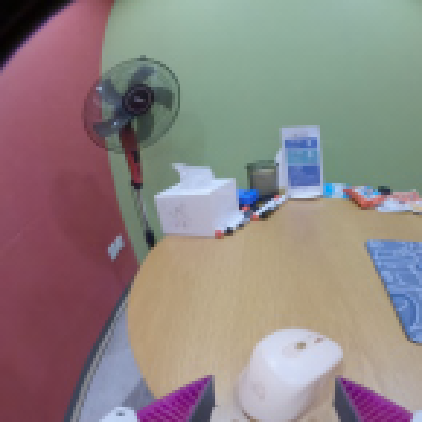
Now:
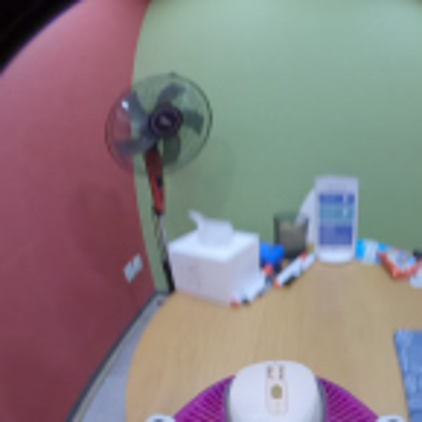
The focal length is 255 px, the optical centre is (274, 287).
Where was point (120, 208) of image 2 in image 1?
[98, 190]
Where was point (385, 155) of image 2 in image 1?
[348, 112]
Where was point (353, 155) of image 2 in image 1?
[317, 115]
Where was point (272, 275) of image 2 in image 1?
[250, 211]
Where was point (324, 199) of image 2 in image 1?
[290, 144]
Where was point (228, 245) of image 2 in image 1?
[209, 186]
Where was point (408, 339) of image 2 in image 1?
[379, 245]
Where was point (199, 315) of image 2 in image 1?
[188, 248]
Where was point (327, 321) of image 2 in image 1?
[304, 238]
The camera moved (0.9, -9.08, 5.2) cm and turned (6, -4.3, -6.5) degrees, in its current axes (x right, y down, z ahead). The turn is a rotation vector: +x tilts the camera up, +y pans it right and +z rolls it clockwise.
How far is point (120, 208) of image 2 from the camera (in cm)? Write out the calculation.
Match in image 1: (98, 190)
Lens distortion: too large to triangulate
Estimated depth ≈ 121.0 cm
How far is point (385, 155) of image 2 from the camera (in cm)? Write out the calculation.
Match in image 1: (348, 112)
Lens distortion: too large to triangulate
Estimated depth ≈ 112.4 cm
